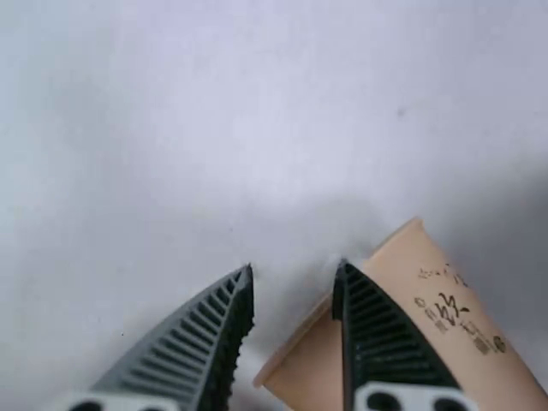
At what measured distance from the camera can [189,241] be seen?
0.173m

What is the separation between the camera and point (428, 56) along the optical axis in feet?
0.604

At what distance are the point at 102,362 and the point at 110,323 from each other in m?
0.016

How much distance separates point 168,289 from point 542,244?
162mm

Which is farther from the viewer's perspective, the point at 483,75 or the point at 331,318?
the point at 483,75

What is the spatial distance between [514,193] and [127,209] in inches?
6.80

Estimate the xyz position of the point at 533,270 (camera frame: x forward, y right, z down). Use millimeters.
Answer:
(163, 109, 27)

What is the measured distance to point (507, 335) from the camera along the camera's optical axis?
15.8cm

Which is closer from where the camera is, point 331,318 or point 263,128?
point 331,318

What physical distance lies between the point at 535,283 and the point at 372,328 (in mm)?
107

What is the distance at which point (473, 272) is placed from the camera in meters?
0.164

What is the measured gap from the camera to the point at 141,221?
0.579 feet

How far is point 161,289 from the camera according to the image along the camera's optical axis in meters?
0.170

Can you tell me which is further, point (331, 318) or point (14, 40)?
point (14, 40)

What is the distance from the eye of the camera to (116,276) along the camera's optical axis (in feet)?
0.565

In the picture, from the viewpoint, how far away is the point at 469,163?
0.173 meters

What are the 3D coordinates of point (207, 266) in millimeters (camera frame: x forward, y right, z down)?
(171, -29, 27)

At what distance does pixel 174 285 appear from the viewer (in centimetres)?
17.0

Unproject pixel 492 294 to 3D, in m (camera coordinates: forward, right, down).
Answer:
(0.162, 0.091, 0.037)

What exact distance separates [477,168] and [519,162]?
1.9 centimetres
